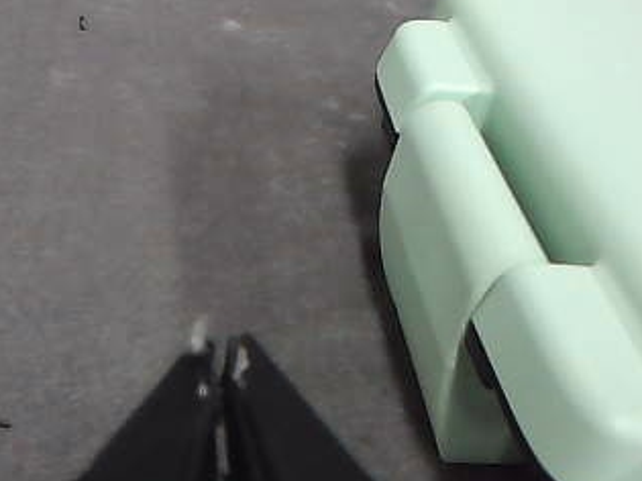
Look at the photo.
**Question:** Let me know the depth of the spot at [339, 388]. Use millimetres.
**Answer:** Roughly 281 millimetres.

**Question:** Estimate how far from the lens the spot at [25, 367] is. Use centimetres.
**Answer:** The depth is 26.3 centimetres.

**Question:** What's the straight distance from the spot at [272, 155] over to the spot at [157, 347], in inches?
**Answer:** About 4.6 inches.

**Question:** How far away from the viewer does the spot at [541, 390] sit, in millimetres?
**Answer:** Approximately 198 millimetres.

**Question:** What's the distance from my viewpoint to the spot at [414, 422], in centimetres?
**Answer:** It's about 27.6 centimetres away.

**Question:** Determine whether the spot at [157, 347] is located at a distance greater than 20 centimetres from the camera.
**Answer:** Yes.

